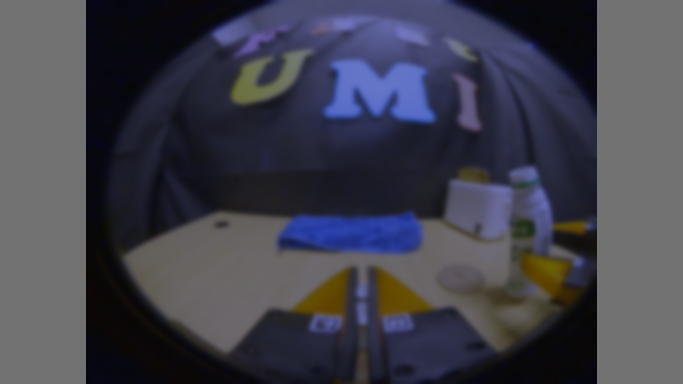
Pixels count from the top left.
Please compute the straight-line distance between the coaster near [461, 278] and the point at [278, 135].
0.70 metres
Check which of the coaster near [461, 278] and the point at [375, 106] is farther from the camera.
the point at [375, 106]
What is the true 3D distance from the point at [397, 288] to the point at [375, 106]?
0.61 metres
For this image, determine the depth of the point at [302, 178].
0.58 metres
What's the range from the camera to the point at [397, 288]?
0.10 metres
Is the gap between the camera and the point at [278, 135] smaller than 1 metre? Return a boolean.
true
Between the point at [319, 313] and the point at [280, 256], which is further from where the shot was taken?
the point at [280, 256]
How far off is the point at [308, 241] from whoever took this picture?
0.37 metres
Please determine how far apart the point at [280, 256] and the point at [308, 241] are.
0.08 metres
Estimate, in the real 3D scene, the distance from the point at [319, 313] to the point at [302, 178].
0.53 metres
